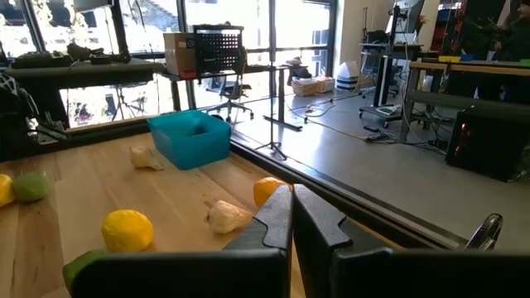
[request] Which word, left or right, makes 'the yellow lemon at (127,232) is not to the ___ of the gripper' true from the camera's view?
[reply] Right
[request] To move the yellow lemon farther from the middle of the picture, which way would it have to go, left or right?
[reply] Left
